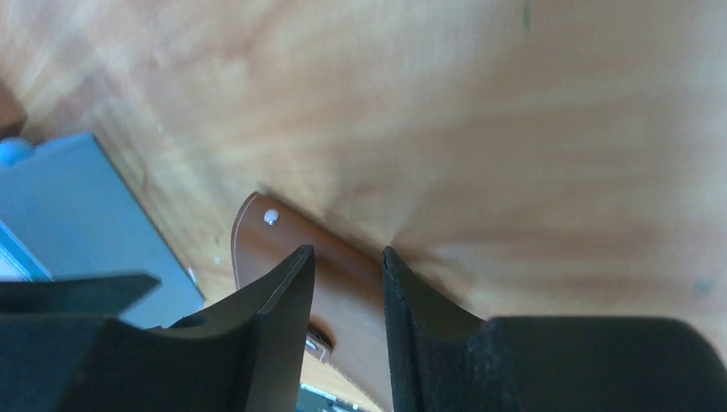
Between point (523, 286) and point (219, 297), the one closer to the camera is point (523, 286).
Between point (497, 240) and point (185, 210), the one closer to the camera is point (497, 240).
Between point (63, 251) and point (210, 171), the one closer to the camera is point (210, 171).
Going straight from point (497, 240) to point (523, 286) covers 20 millimetres.
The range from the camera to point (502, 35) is 86 millimetres.
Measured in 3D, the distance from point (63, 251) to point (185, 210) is 84 millimetres.
